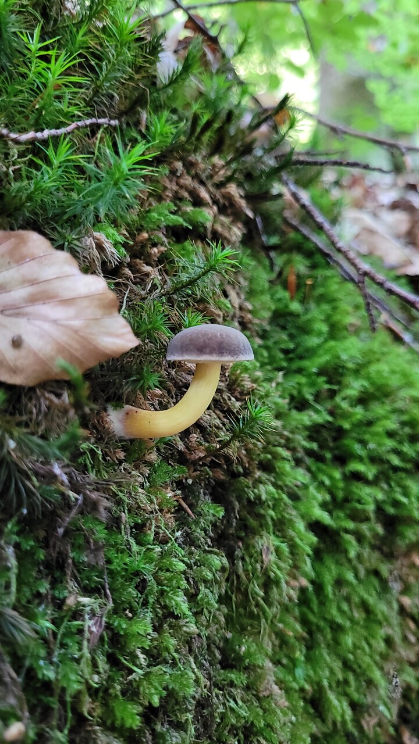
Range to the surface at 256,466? 19.0 centimetres.
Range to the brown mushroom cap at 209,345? 15.5 centimetres.
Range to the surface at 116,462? 15.4 centimetres.
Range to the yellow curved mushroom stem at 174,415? 16.2 centimetres.
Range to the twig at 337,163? 24.9 centimetres.
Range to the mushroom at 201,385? 16.8 centimetres.
